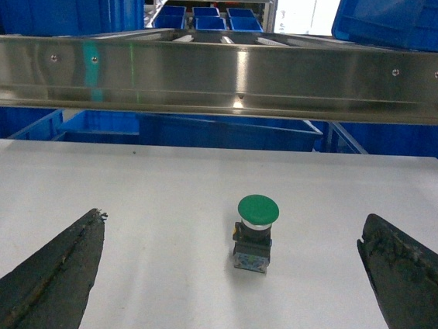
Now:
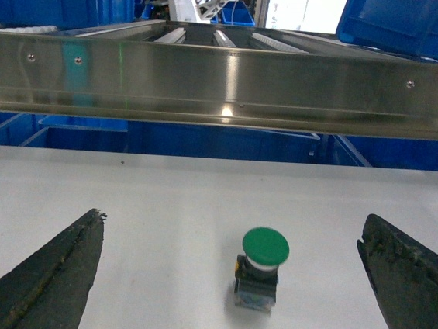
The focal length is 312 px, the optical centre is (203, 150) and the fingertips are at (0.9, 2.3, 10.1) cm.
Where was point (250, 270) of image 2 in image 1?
[245, 232]
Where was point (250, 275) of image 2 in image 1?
[245, 236]
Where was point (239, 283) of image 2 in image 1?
[236, 245]
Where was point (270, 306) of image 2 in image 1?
[265, 266]
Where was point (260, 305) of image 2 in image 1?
[256, 266]
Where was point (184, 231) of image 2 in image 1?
[190, 208]
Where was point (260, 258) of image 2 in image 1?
[254, 218]
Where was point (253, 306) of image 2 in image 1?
[250, 267]
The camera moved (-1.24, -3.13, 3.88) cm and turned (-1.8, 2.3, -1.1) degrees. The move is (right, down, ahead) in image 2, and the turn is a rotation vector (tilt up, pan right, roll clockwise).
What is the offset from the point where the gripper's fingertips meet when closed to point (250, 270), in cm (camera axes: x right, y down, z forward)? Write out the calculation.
Same point in image 1: (245, 232)
Lens distortion: small
Corrected for the turn = (245, 232) rotated by (1.8, -2.3, 1.1) degrees = (231, 222)
Disparity in y = 222 - 270 = -48 px
Pixels from centre = 222 - 150 = 72 px
Depth = (focal length * move down - pixels from centre * move ahead) / disparity = (312 * (-3.13) - 72 * 3.88) / (-48) = (-976.56 - 279.36) / (-48) = -1255.92 / (-48) = 26.2 cm
Right of the camera = (x - centre x) * depth / focal length = (250 - 203) * 26.2 / 312 = 3.9 cm
Down from the camera = (y - centre y) * depth / focal length = (270 - 150) * 26.2 / 312 = 10.1 cm
From the fingertips = (right, down, depth) - fingertips = (3.9, 10.1, 26.2) - (0.9, 2.3, 10.1) = (3.0, 7.8, 16.1) cm
Is that point where the fingertips would close? no
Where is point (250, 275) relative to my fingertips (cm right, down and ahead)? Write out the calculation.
Same point in image 1: (245, 236)
Lens distortion: small
Corrected for the turn = (245, 236) rotated by (1.8, -2.3, 1.1) degrees = (230, 226)
Disparity in y = 226 - 275 = -49 px
Pixels from centre = 226 - 150 = 76 px
Depth = (focal length * move down - pixels from centre * move ahead) / disparity = (312 * (-3.13) - 76 * 3.88) / (-49) = (-976.56 - 294.88) / (-49) = -1271.44 / (-49) = 25.9 cm
Right of the camera = (x - centre x) * depth / focal length = (250 - 203) * 25.9 / 312 = 3.9 cm
Down from the camera = (y - centre y) * depth / focal length = (275 - 150) * 25.9 / 312 = 10.4 cm
From the fingertips = (right, down, depth) - fingertips = (3.9, 10.4, 25.9) - (0.9, 2.3, 10.1) = (3.0, 8.1, 15.8) cm
Is that point where the fingertips would close? no
